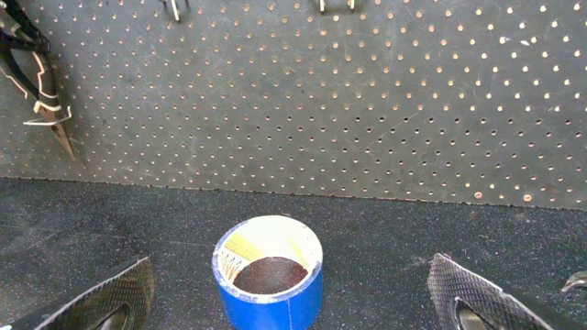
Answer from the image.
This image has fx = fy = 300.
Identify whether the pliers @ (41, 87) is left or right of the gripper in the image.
Left

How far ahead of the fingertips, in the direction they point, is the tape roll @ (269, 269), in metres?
0.136 m

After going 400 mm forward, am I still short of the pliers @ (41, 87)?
No

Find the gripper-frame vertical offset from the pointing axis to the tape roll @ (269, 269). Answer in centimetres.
Down: 15.1 cm

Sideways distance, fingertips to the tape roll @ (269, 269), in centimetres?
Left: 2.5 cm

